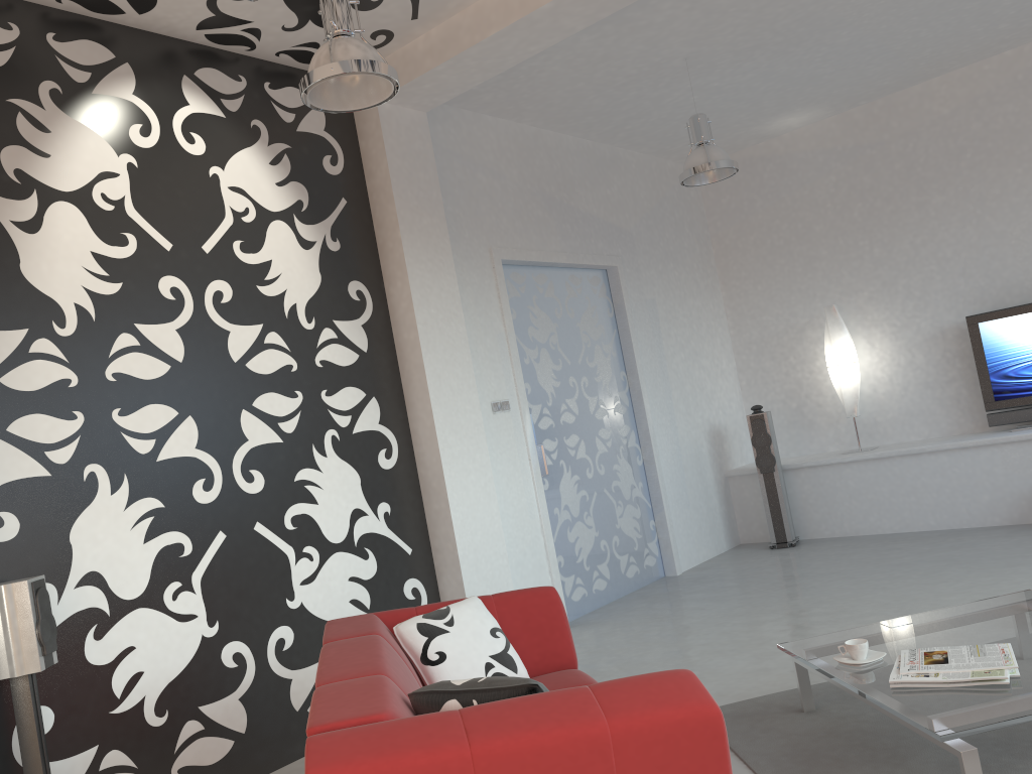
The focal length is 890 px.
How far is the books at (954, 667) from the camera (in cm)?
290.1
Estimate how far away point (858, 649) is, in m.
3.131
